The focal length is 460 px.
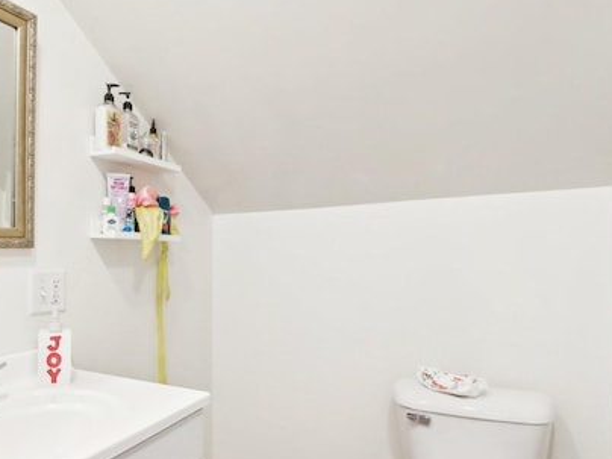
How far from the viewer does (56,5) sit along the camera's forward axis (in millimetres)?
1300

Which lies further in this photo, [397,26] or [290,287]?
[290,287]

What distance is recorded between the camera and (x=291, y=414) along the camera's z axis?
1.88 m

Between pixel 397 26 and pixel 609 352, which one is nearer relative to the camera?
pixel 397 26

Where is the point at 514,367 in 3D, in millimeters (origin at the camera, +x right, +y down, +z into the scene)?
(680, 463, 1624)

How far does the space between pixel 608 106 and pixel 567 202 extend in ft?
1.05

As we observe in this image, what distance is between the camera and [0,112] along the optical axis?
1112mm

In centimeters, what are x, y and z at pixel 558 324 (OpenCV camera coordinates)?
(80, 31, 160)

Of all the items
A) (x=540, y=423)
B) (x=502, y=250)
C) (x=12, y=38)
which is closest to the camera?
(x=12, y=38)

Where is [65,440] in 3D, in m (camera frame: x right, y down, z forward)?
(-0.52, 0.45, 0.91)

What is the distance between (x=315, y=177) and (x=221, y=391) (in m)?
1.02

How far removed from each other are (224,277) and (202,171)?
481mm

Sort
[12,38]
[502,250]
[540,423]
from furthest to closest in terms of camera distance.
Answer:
1. [502,250]
2. [540,423]
3. [12,38]

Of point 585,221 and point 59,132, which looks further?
point 585,221

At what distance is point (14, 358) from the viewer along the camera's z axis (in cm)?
108

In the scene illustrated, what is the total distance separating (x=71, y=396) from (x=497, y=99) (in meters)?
1.40

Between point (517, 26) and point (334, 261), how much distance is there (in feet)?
3.09

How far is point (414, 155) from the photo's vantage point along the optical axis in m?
1.61

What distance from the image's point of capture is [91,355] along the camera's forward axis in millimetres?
1356

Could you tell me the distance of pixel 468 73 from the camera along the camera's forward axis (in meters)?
1.39

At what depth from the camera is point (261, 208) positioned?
6.32ft

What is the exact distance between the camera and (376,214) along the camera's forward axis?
1.79 meters

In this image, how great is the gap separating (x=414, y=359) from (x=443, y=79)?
3.11ft
